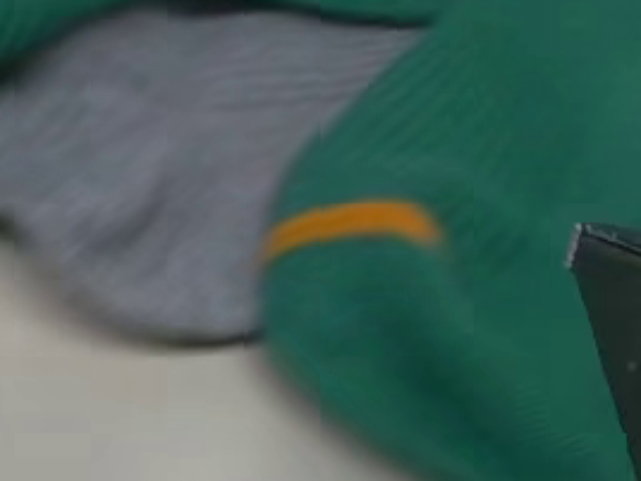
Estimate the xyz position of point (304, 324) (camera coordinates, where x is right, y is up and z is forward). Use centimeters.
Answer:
(-0.3, -1.3, 15.3)

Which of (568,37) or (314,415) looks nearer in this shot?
(314,415)

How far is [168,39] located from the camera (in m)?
0.19

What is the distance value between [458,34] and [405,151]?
0.157 ft

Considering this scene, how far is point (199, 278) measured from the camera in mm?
156

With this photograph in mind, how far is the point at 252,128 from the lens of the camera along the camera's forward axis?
18.4cm

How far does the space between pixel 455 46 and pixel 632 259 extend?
0.427 ft

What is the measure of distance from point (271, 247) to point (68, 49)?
0.181 feet

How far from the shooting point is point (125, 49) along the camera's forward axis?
0.18 metres

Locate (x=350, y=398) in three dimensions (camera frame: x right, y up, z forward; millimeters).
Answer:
(4, -24, 148)

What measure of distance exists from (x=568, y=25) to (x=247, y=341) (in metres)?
0.11

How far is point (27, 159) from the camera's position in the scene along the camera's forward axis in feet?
0.52

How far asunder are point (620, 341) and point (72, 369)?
0.271 feet

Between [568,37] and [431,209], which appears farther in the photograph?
[568,37]

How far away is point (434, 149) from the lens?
0.19 m

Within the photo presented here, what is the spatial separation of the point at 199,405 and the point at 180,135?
5.2 centimetres

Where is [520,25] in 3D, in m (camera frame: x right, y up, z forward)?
(0.045, 0.050, 0.223)

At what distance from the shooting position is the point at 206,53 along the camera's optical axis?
189 millimetres

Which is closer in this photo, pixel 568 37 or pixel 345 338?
pixel 345 338

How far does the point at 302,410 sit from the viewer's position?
15.5 cm

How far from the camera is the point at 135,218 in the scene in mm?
157
